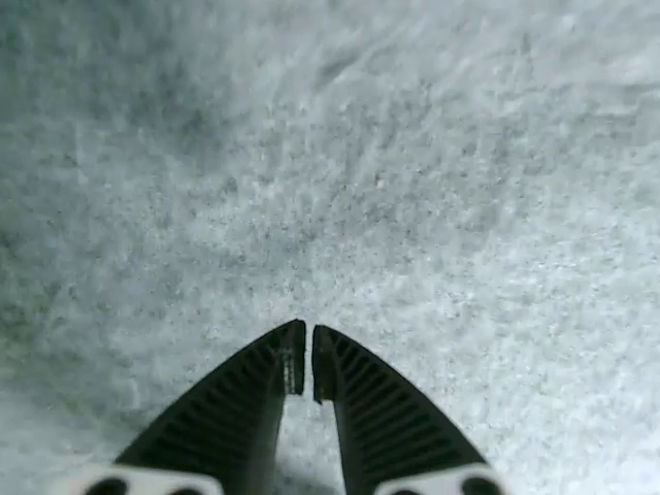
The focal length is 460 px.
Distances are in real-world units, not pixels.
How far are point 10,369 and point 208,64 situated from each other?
17.3cm

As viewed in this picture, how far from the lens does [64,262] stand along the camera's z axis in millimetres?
190

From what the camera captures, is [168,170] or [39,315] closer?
[168,170]

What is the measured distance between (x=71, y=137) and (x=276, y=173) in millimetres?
74

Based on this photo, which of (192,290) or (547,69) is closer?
(547,69)

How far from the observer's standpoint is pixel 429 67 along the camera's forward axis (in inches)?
5.99

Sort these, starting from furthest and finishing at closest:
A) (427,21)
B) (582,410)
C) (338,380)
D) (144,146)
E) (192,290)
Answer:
(582,410) → (192,290) → (144,146) → (427,21) → (338,380)

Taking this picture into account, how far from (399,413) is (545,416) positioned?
0.159 metres

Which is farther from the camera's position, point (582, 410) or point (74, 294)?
point (582, 410)

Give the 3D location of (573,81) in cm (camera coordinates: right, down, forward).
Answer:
(7.5, -5.4, 15.2)

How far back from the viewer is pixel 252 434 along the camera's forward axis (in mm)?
88

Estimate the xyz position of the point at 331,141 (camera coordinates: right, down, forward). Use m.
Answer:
(-0.004, -0.038, 0.164)

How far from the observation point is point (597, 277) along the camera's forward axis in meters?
0.185

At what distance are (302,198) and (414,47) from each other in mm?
64

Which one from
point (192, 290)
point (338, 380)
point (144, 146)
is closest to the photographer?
point (338, 380)

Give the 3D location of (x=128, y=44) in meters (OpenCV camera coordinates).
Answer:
(-0.070, -0.067, 0.153)

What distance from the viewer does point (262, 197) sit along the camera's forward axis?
174mm

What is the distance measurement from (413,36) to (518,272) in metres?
0.097

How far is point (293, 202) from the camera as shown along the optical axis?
0.174 meters

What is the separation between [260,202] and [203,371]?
0.090 m

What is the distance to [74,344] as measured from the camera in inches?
8.17

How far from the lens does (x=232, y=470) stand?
0.079 m

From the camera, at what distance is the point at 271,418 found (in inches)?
3.89
